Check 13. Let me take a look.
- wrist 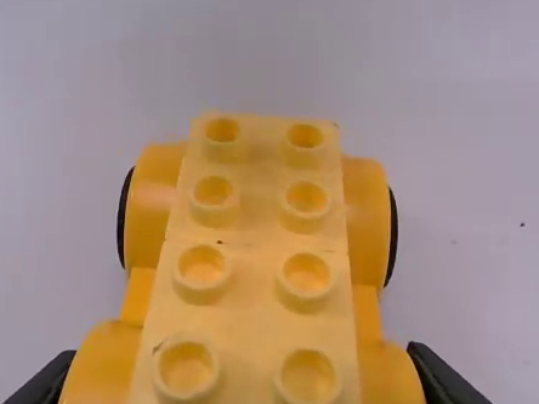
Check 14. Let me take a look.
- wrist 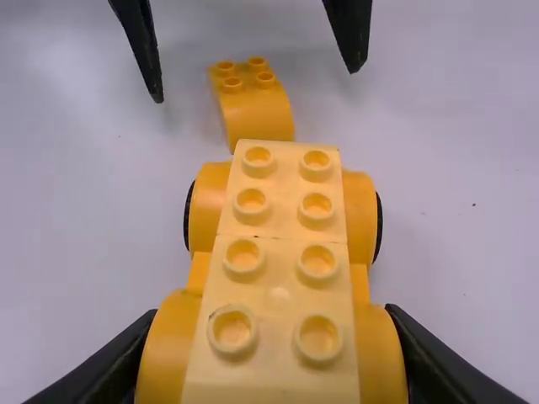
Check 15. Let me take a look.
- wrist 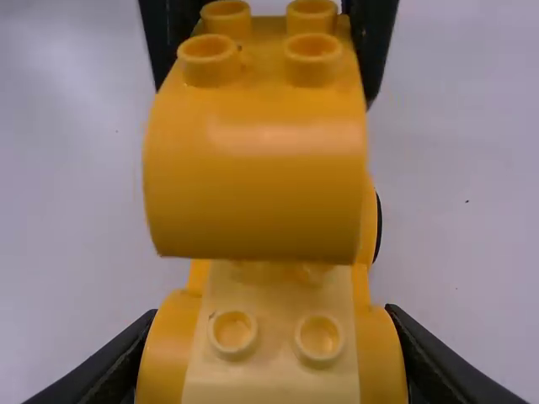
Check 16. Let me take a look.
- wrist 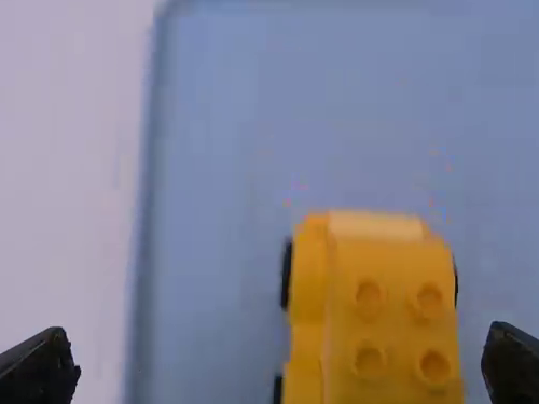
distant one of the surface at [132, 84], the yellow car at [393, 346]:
The surface at [132, 84].
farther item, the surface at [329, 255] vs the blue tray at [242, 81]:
The blue tray at [242, 81].
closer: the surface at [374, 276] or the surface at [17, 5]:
The surface at [374, 276].
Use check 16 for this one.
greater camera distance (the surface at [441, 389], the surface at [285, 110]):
The surface at [285, 110].
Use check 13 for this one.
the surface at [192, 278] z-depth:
7.4 centimetres.
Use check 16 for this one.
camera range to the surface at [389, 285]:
10.6 centimetres.
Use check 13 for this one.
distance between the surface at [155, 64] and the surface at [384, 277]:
12.9 centimetres.
